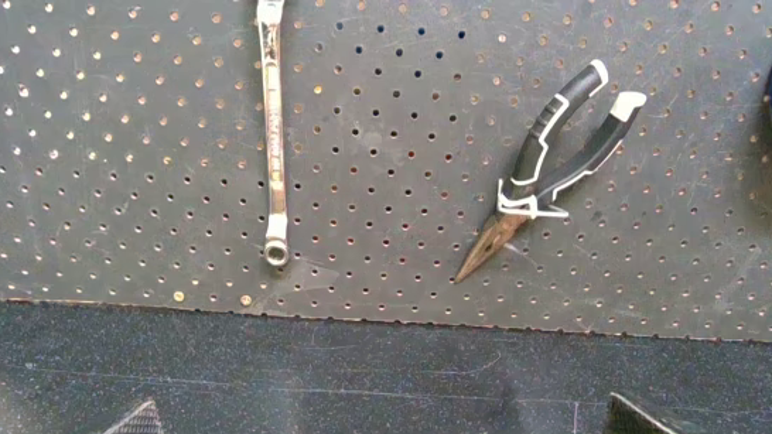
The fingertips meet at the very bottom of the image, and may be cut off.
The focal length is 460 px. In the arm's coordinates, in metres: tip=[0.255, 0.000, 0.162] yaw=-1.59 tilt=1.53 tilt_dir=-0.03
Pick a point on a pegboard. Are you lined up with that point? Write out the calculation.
Pegboard: pixel (98, 168)
Where the gripper would land, going straight down: below the picture
Gap right in the picture ≈ -0.203 m
Gap up in the picture ≈ 0.229 m
Picture right, in the arm's axes = (cos(yaw), sin(yaw)) = (cos(-1.59), sin(-1.59)) = (-0.019, -1.000)
Picture up, in the arm's axes = (-sin(yaw), cos(yaw)) = (1.000, -0.019)
Move = gap right * picture right + gap up * picture up = -0.203 * (-0.019, -1.000) + 0.229 * (1.000, -0.019) = (0.233, 0.199) m
Goal = tip + move = (0.255, 0.000) + (0.233, 0.199) = (0.488, 0.199) m
Length of the move = sqrt(0.233^2 + 0.199^2) = 0.306 m
Lined up (within 0.02 m)? 0.306 >= 0.02, so no
